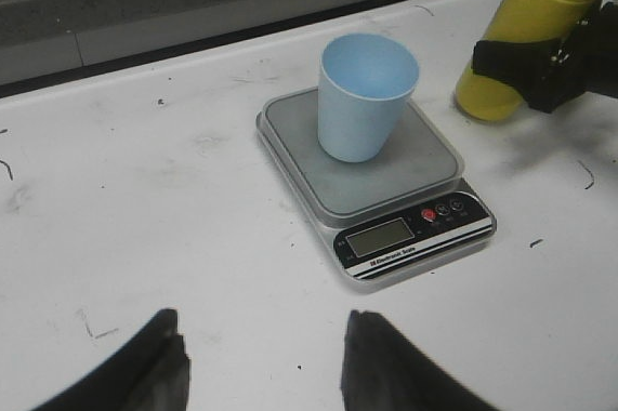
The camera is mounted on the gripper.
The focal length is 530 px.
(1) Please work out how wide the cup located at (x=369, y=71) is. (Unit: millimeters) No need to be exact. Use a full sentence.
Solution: The real-world width of the cup located at (x=369, y=71) is close to 67 mm.
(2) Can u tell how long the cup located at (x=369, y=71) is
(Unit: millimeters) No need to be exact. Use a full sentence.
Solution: Taking its longest dimension, the cup located at (x=369, y=71) measures about 98 mm.
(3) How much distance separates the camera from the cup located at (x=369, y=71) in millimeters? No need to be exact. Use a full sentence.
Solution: From the viewpoint of this photo, the cup located at (x=369, y=71) is 433 mm away.
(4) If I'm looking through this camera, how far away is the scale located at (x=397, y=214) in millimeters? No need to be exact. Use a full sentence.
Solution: The distance from the camera to the scale located at (x=397, y=214) is 443 mm.
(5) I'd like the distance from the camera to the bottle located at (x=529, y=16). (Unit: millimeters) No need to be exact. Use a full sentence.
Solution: The depth at the bottle located at (x=529, y=16) is 440 mm.
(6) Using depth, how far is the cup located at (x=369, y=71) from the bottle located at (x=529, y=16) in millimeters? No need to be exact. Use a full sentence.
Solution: The straight-line distance between the cup located at (x=369, y=71) and the bottle located at (x=529, y=16) is 141 mm.
